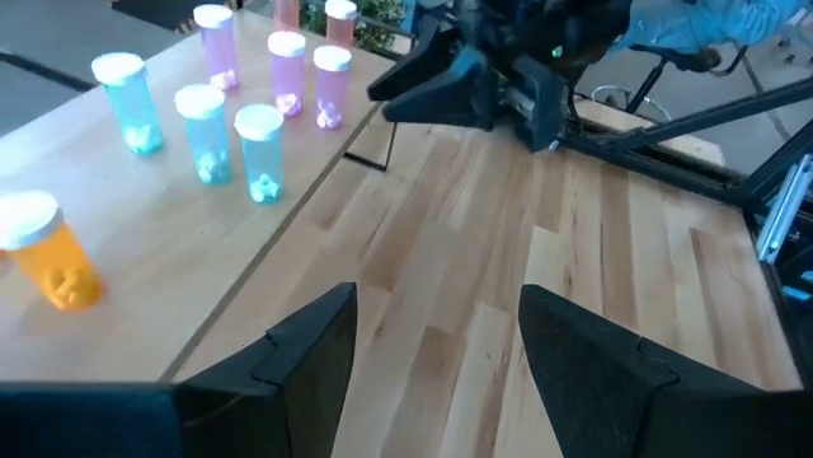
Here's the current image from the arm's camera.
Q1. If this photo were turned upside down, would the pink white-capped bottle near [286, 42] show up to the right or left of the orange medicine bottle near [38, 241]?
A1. left

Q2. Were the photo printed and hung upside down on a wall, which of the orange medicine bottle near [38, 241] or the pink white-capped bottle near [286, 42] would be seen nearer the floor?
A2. the pink white-capped bottle

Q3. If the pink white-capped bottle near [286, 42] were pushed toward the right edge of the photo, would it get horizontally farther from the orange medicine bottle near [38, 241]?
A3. yes

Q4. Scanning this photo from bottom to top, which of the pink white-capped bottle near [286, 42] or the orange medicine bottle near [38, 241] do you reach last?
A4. the pink white-capped bottle

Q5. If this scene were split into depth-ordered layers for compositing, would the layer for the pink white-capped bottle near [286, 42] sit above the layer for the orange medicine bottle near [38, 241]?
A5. no

